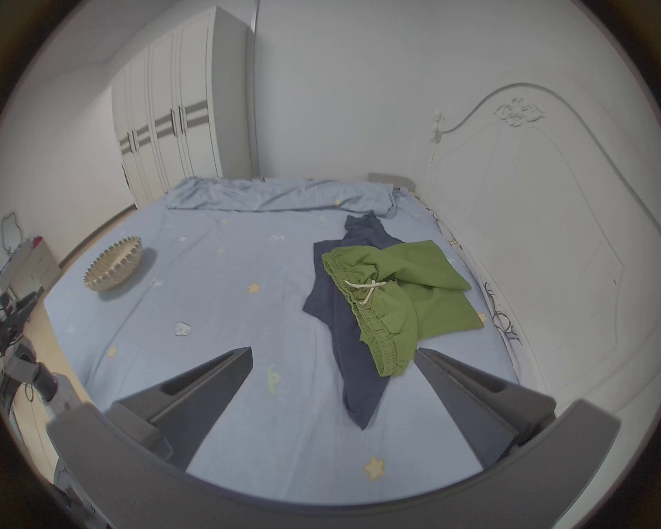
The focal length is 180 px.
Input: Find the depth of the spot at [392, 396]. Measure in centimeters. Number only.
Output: 25.6
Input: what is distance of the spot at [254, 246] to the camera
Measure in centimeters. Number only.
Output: 57.2
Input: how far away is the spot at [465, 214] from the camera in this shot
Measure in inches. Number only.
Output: 24.1
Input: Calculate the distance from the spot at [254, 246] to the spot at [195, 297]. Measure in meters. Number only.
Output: 0.251
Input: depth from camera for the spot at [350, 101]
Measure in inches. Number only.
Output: 46.4
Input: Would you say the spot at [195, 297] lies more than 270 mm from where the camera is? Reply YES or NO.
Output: YES.
